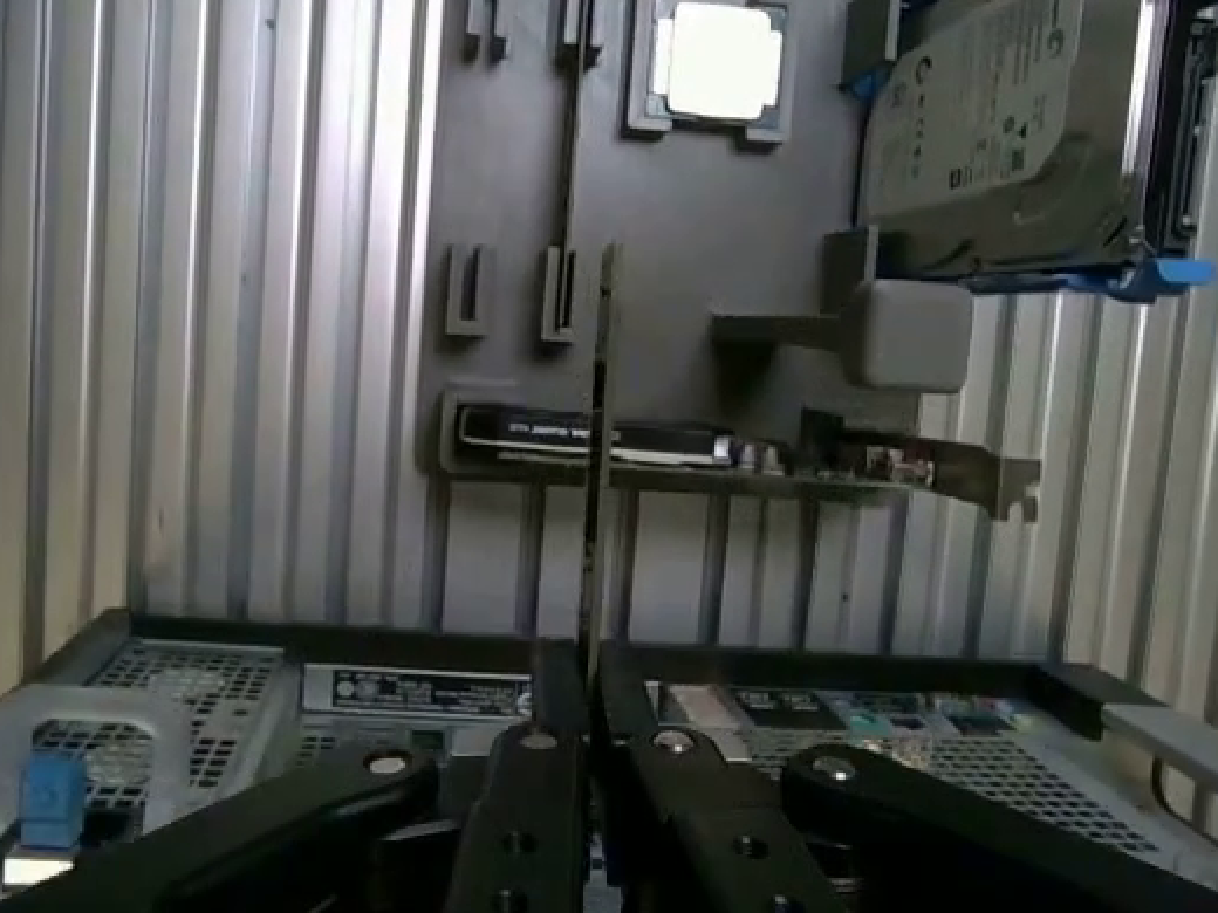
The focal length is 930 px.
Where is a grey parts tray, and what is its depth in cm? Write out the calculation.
Location: (640, 99)
Endpoints: (431, 204), (856, 164)
Size in the image = sqrt((856 - 431)^2 + (204 - 164)^2) = 427 px
True size: about 17.3 cm
Depth = focal length * true size / size in the image = 930 * 17.3 / 427 = 37.7 cm
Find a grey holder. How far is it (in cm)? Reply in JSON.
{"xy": [31, 708], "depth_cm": 23.5}
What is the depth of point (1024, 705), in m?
0.378
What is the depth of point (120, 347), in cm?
36.3
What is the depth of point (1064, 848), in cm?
8.4
